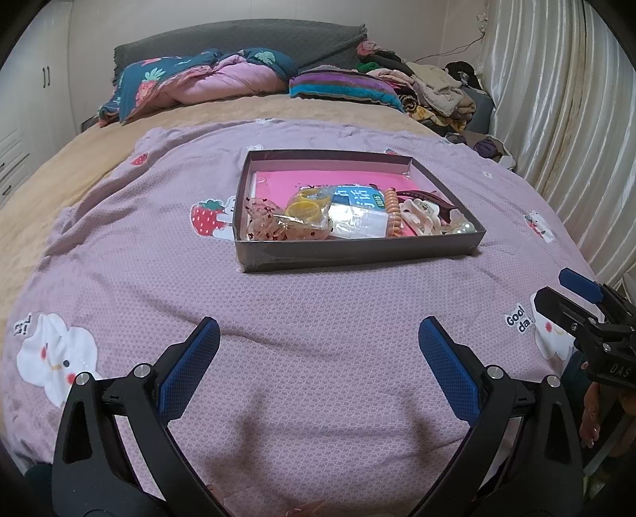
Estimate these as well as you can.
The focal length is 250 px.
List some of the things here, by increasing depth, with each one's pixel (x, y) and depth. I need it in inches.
- gray box: [253, 256], 8.6 in
- orange spiral hair tie: [391, 200], 11.3 in
- blue packet: [368, 197], 13.7 in
- striped pillow: [332, 83], 39.4 in
- clothes pile: [487, 146], 48.9 in
- clothes pile: [429, 95], 53.6 in

